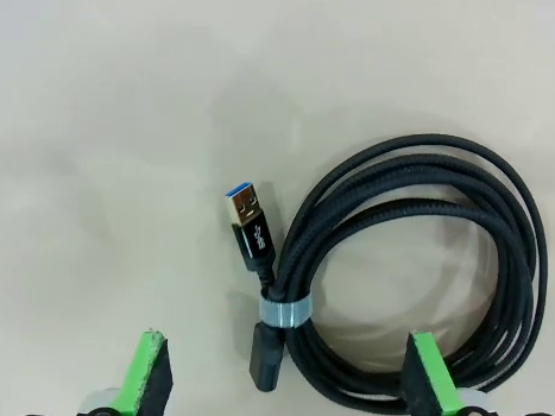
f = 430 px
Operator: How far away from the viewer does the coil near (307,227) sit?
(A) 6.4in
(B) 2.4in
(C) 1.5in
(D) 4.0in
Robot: A
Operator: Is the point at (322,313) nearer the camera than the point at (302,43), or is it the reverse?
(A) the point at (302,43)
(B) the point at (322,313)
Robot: A
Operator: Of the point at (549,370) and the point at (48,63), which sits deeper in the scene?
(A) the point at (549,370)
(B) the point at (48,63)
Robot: A
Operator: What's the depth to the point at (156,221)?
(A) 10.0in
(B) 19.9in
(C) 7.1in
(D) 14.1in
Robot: C
